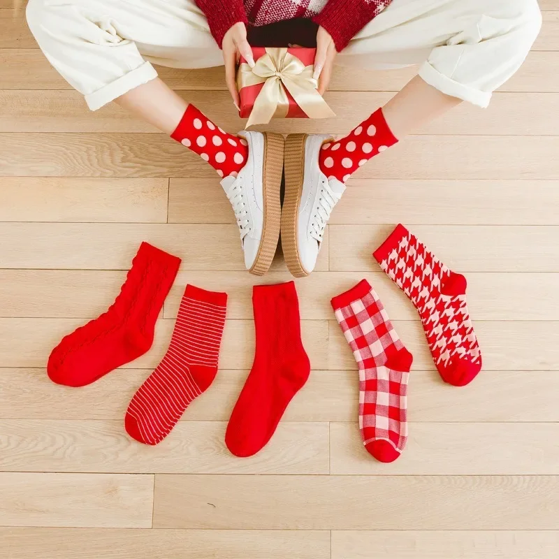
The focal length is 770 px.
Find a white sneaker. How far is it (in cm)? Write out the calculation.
Pixel: (258, 198)
Edges: (254, 274), (261, 133)
Size in the image = √((261 - 254)² + (274 - 133)²) = 141 px
Actual size ≈ 24.8 cm
Distance from the camera = focal length · actual size / size in the image = 770 · 24.8 / 141 = 135.4 cm
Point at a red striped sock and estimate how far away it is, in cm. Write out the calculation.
Pixel: (180, 367)
Edges: (141, 441), (218, 293)
Size in the image = √((218 - 141)² + (441 - 293)²) = 167 px
Actual size ≈ 29.6 cm
Distance from the camera = focal length · actual size / size in the image = 770 · 29.6 / 167 = 136.5 cm
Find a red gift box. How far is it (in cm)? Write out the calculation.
Pixel: (287, 80)
Edges: (237, 73), (333, 113)
Size in the image = √((333 - 237)² + (113 - 73)²) = 104 px
Actual size ≈ 16.9 cm
Distance from the camera = focal length · actual size / size in the image = 770 · 16.9 / 104 = 125.1 cm
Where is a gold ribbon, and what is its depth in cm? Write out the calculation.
Pixel: (274, 84)
Edges: (239, 68), (335, 114)
Size in the image = √((335 - 239)² + (114 - 68)²) = 106 px
Actual size ≈ 17.3 cm
Distance from the camera = focal length · actual size / size in the image = 770 · 17.3 / 106 = 125.7 cm
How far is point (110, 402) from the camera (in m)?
1.380
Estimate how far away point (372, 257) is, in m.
1.432
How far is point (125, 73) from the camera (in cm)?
120.5
